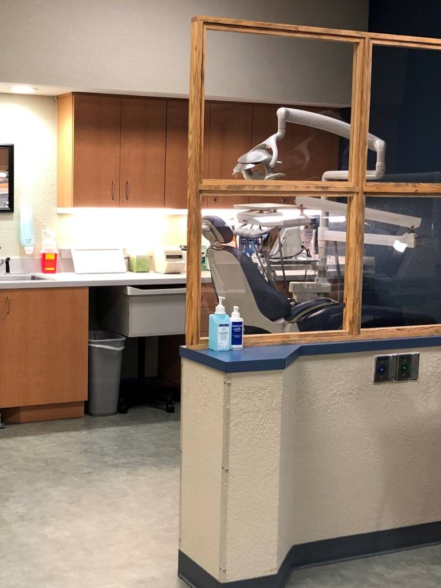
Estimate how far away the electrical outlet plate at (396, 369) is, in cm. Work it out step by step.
Edge pixels: (373, 369), (418, 366)
Real size: about 16.9 cm
Apparent size = sqrt((418 - 373)^2 + (369 - 366)^2) = 45 px
Focal length: about 870 px
Distance from the camera = focal length * real size / apparent size = 870 * 16.9 / 45 = 326.7 cm
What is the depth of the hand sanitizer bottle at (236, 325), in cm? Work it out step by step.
Edge pixels: (236, 305), (237, 349)
Real size: about 14.9 cm
Apparent size = sqrt((237 - 236)^2 + (349 - 305)^2) = 44 px
Distance from the camera = focal length * real size / apparent size = 870 * 14.9 / 44 = 294.6 cm
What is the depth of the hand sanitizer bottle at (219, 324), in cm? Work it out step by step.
Edge pixels: (219, 297), (219, 351)
Real size: about 18.4 cm
Apparent size = 351 - 297 = 54 px
Distance from the camera = focal length * real size / apparent size = 870 * 18.4 / 54 = 296.4 cm
